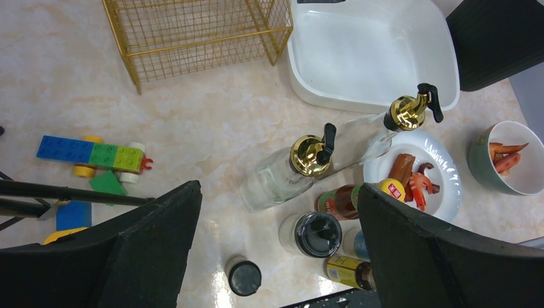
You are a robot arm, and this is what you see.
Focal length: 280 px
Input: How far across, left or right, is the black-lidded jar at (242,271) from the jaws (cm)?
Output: 4.1 centimeters to the left.
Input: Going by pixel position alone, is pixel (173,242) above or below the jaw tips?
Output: Below.
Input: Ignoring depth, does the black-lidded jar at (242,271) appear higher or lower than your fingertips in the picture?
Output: Lower.
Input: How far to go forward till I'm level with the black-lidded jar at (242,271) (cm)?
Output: Roughly 2.8 centimeters.
